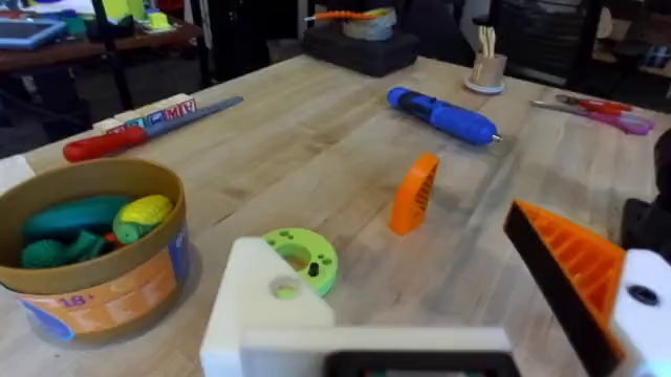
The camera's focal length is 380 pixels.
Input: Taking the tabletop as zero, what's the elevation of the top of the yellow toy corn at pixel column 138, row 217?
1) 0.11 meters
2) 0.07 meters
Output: 1)
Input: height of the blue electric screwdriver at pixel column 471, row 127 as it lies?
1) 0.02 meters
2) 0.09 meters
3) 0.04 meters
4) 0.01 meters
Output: 3)
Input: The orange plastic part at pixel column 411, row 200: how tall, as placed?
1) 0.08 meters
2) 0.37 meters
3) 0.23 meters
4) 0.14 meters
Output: 1)
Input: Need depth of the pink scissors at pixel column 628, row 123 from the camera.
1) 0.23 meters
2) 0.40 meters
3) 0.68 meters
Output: 3)
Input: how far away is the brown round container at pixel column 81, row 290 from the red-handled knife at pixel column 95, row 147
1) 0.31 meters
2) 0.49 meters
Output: 1)
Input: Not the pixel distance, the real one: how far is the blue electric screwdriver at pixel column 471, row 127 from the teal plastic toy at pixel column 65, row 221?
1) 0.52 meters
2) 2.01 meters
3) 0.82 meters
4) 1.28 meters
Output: 1)
